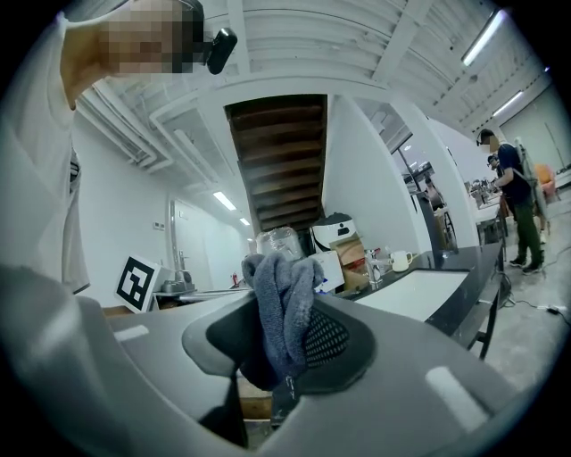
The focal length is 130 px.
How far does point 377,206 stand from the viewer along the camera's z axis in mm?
1241

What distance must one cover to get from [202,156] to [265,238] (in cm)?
154.5

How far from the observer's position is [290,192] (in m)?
2.368

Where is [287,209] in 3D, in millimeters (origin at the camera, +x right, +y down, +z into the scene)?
(87, -295, 2557)

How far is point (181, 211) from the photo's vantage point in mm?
2102

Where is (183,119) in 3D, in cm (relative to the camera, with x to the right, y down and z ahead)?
(-118.8, -125.9, 113.6)

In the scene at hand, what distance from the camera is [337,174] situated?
180.8 centimetres

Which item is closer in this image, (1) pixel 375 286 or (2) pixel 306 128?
(1) pixel 375 286

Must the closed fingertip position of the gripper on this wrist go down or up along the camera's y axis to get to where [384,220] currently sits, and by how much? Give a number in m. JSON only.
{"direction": "up", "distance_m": 0.101}

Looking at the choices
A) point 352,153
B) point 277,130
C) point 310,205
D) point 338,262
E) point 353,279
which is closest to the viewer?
point 353,279

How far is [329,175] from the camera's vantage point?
79.28 inches

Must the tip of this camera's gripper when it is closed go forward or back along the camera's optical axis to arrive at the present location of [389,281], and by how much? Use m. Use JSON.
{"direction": "forward", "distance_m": 0.403}

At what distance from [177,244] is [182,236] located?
19.1 centimetres

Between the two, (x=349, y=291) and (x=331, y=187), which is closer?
(x=349, y=291)

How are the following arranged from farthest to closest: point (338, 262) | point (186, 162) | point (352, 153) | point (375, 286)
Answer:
point (186, 162) > point (352, 153) > point (338, 262) > point (375, 286)

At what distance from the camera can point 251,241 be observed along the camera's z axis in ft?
17.648

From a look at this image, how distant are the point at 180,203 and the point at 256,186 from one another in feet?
4.791

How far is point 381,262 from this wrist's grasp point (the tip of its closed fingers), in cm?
62.2

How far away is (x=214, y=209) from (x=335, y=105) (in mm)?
3580

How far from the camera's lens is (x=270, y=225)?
265.0 centimetres

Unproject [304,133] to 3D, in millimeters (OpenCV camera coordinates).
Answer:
(297, -1257, 1640)

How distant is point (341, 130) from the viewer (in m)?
1.458

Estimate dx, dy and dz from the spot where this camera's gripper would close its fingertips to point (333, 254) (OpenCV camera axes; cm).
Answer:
(47.8, 23.0, 110.4)

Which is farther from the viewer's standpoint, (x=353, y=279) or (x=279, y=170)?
(x=279, y=170)

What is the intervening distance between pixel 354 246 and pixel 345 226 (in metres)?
0.333

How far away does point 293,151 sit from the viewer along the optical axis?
5.748ft

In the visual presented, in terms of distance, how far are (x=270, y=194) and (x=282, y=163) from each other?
57.4cm
